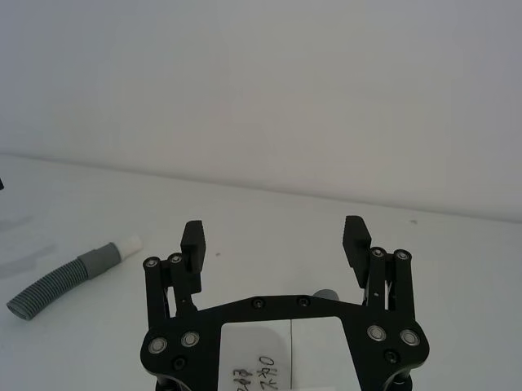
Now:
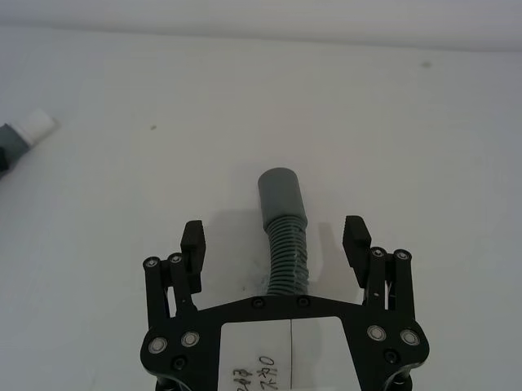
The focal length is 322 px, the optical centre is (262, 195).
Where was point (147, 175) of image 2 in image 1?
[217, 290]
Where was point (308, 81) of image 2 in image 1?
[330, 227]
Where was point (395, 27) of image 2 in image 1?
[388, 194]
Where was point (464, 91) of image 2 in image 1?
[442, 243]
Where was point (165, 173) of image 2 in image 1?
[231, 289]
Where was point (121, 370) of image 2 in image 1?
out of view
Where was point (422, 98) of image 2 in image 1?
[413, 246]
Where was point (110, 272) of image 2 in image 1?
hidden
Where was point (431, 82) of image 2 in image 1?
[418, 235]
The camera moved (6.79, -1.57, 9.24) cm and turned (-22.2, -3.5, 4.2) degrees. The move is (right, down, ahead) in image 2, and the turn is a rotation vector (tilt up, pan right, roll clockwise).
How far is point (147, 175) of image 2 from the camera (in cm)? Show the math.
Same point in image 1: (217, 290)
Lens distortion: small
Without the rotation = (217, 290) rotated by (22.2, 3.5, -4.2) degrees = (241, 165)
Disparity in x = 241 - 147 = 94 px
Pixels from centre = 241 - 262 = -21 px
Depth = (focal length × move right - pixels from centre × move ahead) / disparity = (322 × 6.79 - (-21) × 9.24) / 94 = (2186.38 - (-194.04)) / 94 = 2380.42 / 94 = 25.3 cm
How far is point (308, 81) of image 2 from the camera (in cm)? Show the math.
Same point in image 1: (330, 227)
Lens distortion: small
Without the rotation = (330, 227) rotated by (22.2, 3.5, -4.2) degrees = (352, 93)
Disparity in x = 352 - 308 = 44 px
Pixels from centre = 352 - 262 = 90 px
Depth = (focal length × move right - pixels from centre × move ahead) / disparity = (322 × 6.79 - 90 × 9.24) / 44 = (2186.38 - 831.6) / 44 = 1354.78 / 44 = 30.8 cm
